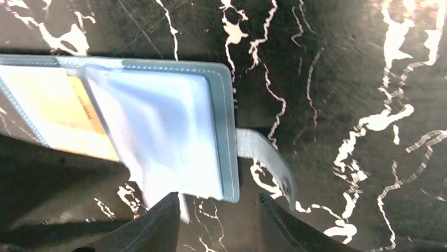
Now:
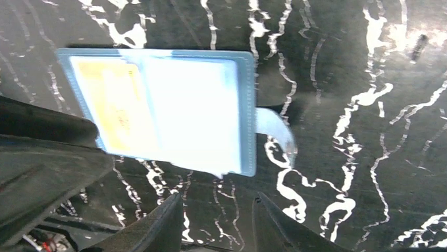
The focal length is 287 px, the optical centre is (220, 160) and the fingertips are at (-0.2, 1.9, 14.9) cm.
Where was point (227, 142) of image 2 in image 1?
[203, 166]
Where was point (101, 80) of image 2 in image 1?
[41, 94]
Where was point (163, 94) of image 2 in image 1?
[119, 112]
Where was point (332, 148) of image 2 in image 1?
[331, 174]
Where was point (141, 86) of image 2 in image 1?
[90, 103]
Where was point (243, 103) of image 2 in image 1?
[220, 125]
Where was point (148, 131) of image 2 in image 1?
[109, 152]
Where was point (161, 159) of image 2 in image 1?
[130, 180]
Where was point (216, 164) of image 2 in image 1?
[193, 187]
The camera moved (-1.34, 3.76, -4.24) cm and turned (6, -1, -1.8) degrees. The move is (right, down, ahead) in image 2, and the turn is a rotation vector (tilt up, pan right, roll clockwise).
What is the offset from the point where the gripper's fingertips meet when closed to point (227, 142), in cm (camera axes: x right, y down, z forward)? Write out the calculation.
Match in image 1: (203, 166)
Lens distortion: small
Without the rotation = (203, 166) rotated by (-6, 1, 1.8) degrees = (207, 196)
Shift in y = 196 - 142 = 54 px
Pixels from centre = 196 - 160 = 36 px
Depth = (focal length * move down - pixels from centre * move ahead) / shift = (287 * 3.76 - 36 * (-4.24)) / 54 = (1079.12 - (-152.64)) / 54 = 1231.76 / 54 = 22.8 cm
Right of the camera = (x - centre x) * depth / focal length = (227 - 220) * 22.8 / 287 = 0.6 cm
Down from the camera = (y - centre y) * depth / focal length = (142 - 160) * 22.8 / 287 = -1.4 cm
Offset = (right, down, depth) - fingertips = (0.6, -1.4, 22.8) - (-0.2, 1.9, 14.9) = (0.8, -3.3, 7.9) cm
Between the fingers? no
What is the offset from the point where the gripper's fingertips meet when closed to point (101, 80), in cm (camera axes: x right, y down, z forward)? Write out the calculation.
Match in image 1: (41, 94)
Lens distortion: small
Without the rotation = (41, 94) rotated by (-6, 1, 1.8) degrees = (53, 120)
Shift in x = 53 - 101 = -48 px
Pixels from centre = 53 - 220 = -167 px
Depth = (focal length * move right - pixels from centre * move ahead) / shift = (287 * (-1.34) - (-167) * (-4.24)) / (-48) = (-384.58 - 708.08) / (-48) = -1092.66 / (-48) = 22.8 cm
Right of the camera = (x - centre x) * depth / focal length = (101 - 220) * 22.8 / 287 = -9.5 cm
Down from the camera = (y - centre y) * depth / focal length = (80 - 160) * 22.8 / 287 = -6.4 cm
Offset = (right, down, depth) - fingertips = (-9.5, -6.4, 22.8) - (-0.2, 1.9, 14.9) = (-9.3, -8.3, 7.9) cm
Between the fingers? no
